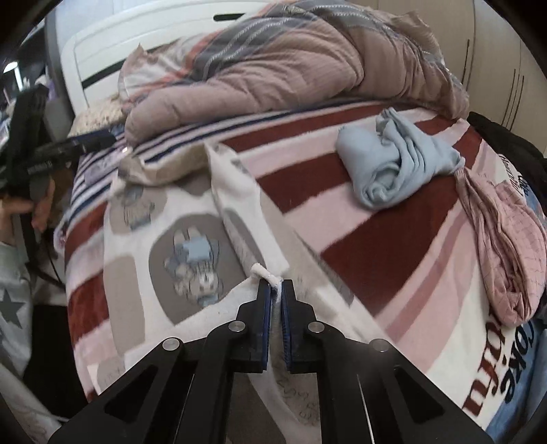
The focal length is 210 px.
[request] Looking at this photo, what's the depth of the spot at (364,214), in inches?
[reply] about 8.4in
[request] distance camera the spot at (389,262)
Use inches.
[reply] about 6.9in
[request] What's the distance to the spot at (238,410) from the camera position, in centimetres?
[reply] about 9.9cm
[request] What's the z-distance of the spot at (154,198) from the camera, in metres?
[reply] about 0.214m
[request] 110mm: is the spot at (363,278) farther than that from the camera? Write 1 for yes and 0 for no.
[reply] 1
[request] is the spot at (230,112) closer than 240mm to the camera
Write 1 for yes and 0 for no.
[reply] 0
